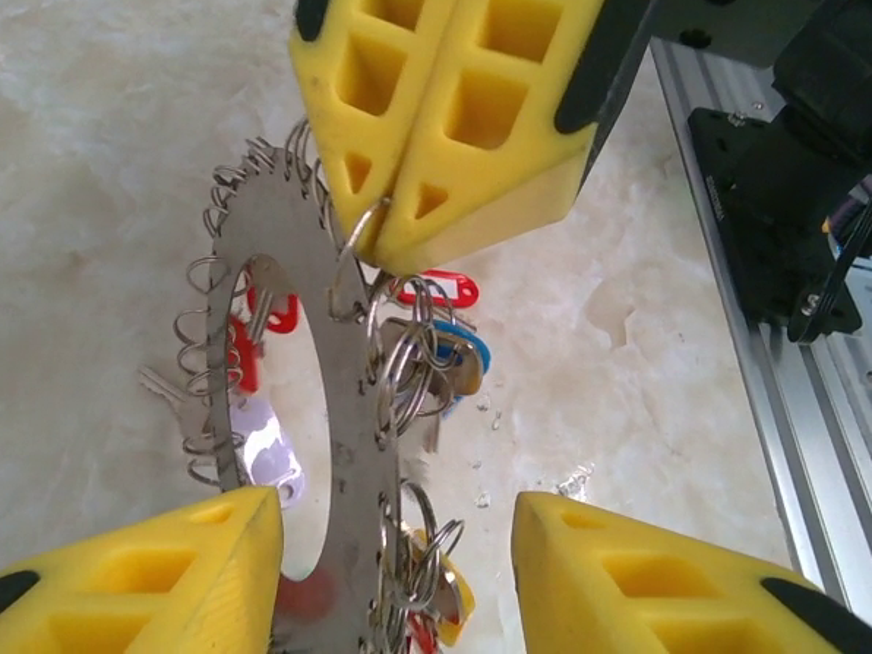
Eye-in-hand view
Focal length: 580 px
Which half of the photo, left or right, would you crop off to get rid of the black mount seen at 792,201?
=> right
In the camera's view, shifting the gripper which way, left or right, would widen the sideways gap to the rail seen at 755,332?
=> left
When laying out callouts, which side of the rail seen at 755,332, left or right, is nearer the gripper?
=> left
